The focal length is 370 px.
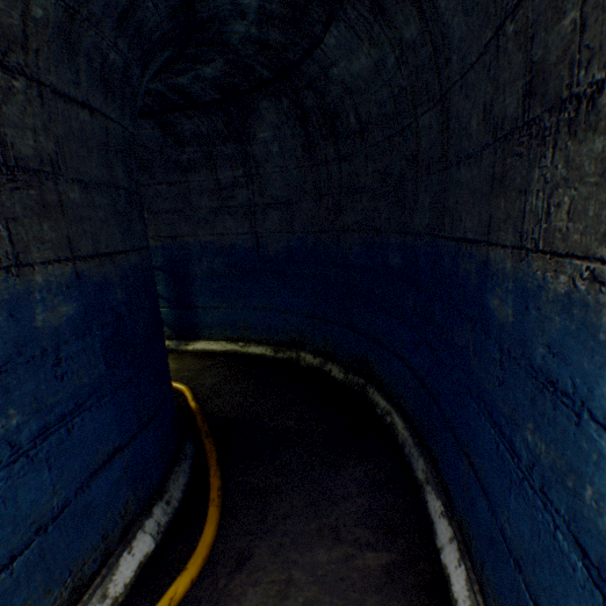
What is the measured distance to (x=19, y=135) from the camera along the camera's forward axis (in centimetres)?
144

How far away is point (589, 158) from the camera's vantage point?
76 centimetres

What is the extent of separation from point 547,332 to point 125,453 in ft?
6.54

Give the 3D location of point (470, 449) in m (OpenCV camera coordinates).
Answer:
(0.74, 0.65, 1.58)

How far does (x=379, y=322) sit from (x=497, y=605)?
2208 millimetres

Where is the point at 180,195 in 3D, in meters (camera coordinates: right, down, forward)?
(-1.57, -1.38, 4.96)

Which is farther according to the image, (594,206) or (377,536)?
(377,536)

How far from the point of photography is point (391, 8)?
6.55 ft

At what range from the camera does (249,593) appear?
1729 millimetres

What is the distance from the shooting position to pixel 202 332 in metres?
5.33

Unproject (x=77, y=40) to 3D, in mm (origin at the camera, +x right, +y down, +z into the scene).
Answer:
(-954, -1112, 1681)

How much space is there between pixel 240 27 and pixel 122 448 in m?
2.90

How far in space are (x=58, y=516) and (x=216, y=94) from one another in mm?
3838

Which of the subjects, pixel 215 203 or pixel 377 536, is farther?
pixel 215 203

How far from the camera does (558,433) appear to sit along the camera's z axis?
0.87 m

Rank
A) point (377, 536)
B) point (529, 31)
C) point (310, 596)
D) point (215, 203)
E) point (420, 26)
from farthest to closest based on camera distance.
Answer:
point (215, 203), point (377, 536), point (420, 26), point (310, 596), point (529, 31)

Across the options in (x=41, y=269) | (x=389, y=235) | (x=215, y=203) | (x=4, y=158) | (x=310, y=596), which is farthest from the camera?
(x=215, y=203)

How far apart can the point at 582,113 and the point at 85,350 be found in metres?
1.92

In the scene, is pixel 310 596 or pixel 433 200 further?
pixel 433 200

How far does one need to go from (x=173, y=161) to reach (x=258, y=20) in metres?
2.49

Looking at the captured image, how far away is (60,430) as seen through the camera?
1.55m

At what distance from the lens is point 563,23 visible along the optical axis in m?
0.85

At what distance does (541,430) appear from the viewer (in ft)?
3.14
